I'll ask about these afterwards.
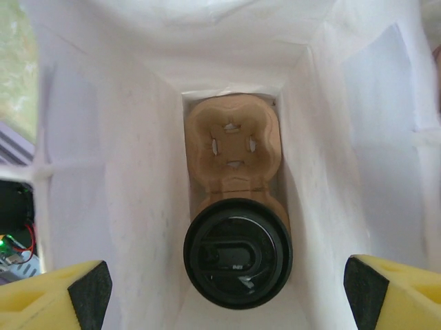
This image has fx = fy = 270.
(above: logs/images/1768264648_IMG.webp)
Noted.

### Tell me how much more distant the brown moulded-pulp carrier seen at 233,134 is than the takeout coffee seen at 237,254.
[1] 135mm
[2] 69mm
[1] 135mm

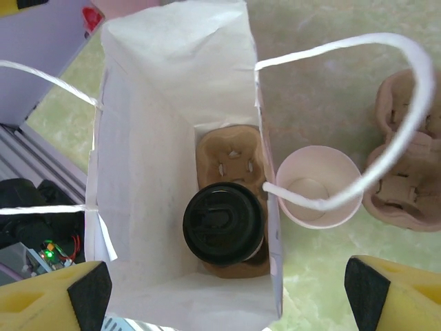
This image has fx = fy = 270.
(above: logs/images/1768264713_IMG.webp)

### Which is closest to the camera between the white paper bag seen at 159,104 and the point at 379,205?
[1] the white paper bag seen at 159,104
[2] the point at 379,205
[1] the white paper bag seen at 159,104

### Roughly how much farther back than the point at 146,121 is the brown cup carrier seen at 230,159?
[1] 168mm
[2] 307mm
[1] 168mm

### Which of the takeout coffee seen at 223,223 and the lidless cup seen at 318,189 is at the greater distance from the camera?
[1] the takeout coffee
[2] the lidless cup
[2] the lidless cup

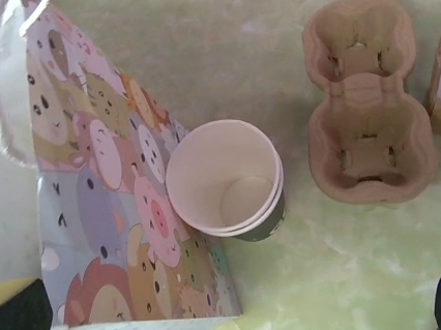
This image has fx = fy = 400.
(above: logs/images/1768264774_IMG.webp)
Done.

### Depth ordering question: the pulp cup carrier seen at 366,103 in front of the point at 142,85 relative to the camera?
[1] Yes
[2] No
[1] Yes

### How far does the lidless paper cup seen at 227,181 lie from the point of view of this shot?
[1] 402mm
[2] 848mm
[1] 402mm

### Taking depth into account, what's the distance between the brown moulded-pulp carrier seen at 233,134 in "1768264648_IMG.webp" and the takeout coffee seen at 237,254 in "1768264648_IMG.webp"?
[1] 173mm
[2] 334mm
[1] 173mm

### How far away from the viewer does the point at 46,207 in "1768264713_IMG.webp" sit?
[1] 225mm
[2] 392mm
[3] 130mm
[2] 392mm

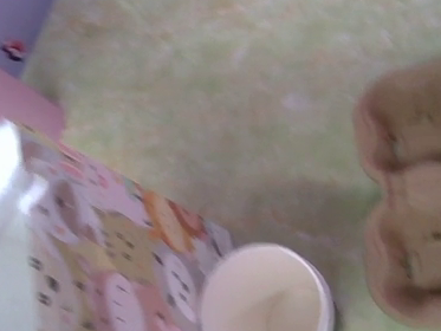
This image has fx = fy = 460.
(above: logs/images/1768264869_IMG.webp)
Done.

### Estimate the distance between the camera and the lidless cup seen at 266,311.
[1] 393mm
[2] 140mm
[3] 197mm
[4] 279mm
[1] 393mm

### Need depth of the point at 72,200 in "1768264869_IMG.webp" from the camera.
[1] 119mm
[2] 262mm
[2] 262mm

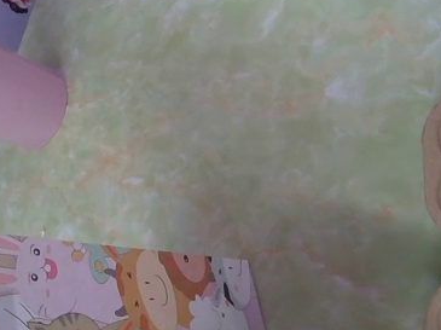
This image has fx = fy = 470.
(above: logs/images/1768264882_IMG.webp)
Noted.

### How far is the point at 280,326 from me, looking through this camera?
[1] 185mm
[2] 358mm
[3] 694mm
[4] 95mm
[2] 358mm

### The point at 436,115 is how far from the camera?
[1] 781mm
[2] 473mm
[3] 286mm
[3] 286mm

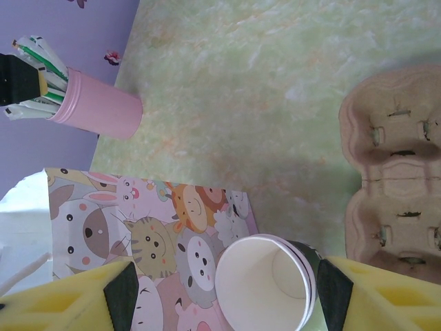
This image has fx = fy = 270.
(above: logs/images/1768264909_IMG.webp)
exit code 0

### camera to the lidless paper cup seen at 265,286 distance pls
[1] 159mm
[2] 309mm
[2] 309mm

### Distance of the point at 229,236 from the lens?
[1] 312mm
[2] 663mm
[1] 312mm

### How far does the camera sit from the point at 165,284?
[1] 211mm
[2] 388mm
[1] 211mm

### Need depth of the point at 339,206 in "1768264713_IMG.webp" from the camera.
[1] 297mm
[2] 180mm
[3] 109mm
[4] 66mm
[1] 297mm

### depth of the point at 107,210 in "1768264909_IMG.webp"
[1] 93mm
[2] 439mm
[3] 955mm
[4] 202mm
[4] 202mm

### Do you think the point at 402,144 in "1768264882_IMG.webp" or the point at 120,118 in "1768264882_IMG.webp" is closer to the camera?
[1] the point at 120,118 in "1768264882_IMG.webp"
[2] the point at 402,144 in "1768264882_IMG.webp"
[2] the point at 402,144 in "1768264882_IMG.webp"

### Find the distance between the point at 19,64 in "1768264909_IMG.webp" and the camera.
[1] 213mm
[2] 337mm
[2] 337mm

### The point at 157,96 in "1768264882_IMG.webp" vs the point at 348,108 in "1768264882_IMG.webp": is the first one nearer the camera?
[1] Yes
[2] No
[2] No

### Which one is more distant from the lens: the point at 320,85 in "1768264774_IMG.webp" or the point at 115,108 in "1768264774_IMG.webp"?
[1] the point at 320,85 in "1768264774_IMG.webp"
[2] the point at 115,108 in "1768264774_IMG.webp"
[1] the point at 320,85 in "1768264774_IMG.webp"

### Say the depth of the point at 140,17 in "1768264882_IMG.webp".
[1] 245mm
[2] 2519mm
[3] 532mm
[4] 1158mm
[3] 532mm

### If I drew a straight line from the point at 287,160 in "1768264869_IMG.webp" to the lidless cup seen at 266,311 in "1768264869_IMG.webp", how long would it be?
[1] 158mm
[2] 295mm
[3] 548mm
[1] 158mm

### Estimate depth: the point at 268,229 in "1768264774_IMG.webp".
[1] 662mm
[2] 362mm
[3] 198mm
[2] 362mm

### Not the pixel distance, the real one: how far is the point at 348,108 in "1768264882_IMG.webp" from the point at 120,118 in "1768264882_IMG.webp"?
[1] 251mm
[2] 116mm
[1] 251mm

